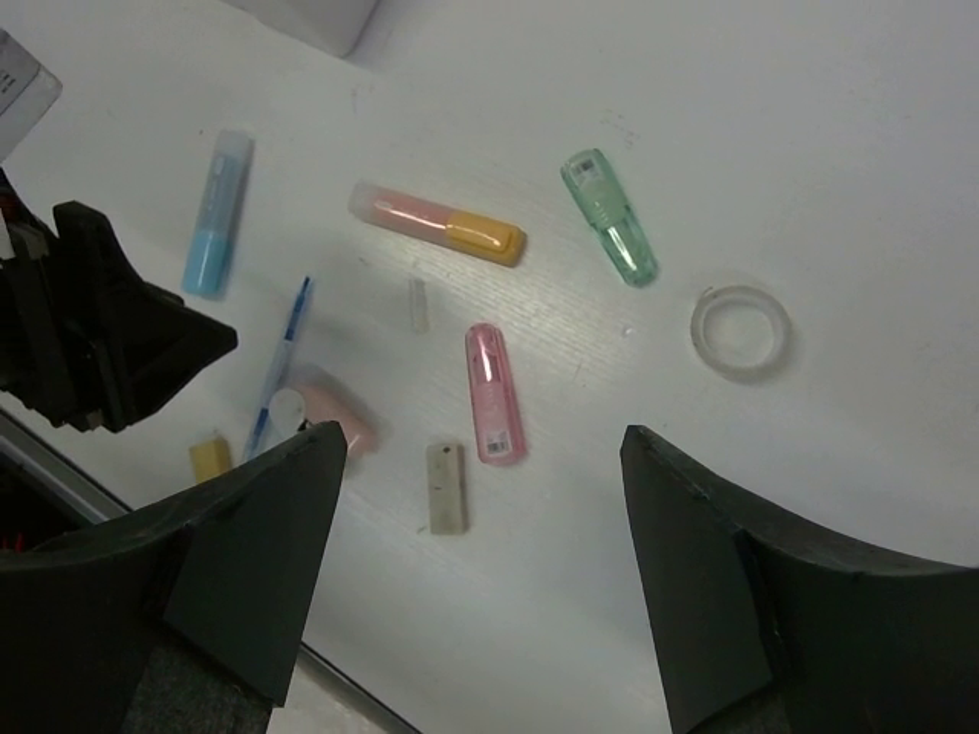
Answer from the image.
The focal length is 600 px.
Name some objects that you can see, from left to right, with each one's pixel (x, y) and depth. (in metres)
1. blue highlighter: [208, 260]; 0.412 m
2. blue pen: [277, 369]; 0.409 m
3. pink plastic object: [320, 404]; 0.378 m
4. small clear plastic piece: [418, 300]; 0.385 m
5. gray eraser: [444, 462]; 0.364 m
6. orange highlighter: [461, 231]; 0.364 m
7. pink plastic object: [499, 433]; 0.354 m
8. green highlighter: [589, 176]; 0.351 m
9. clear tape roll: [712, 302]; 0.331 m

